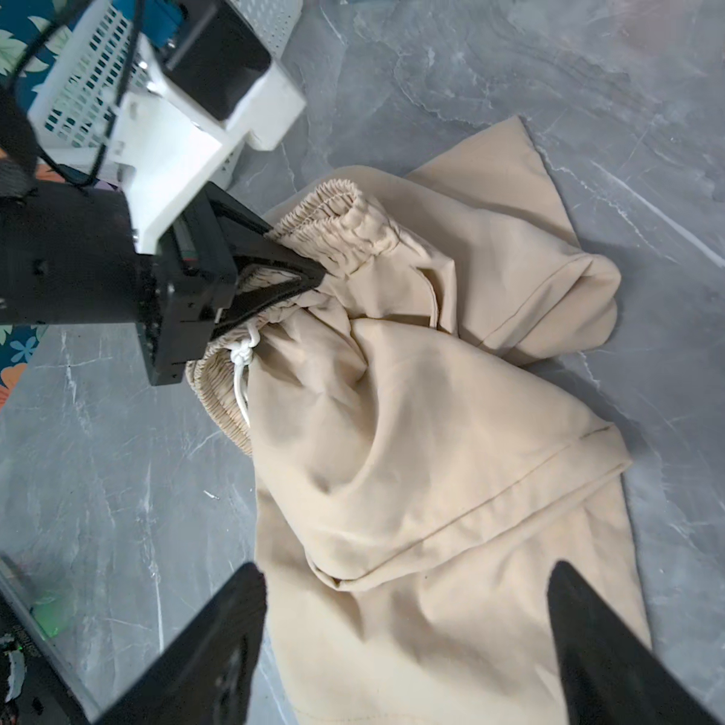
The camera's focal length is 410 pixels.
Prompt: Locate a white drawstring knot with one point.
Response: (243, 355)

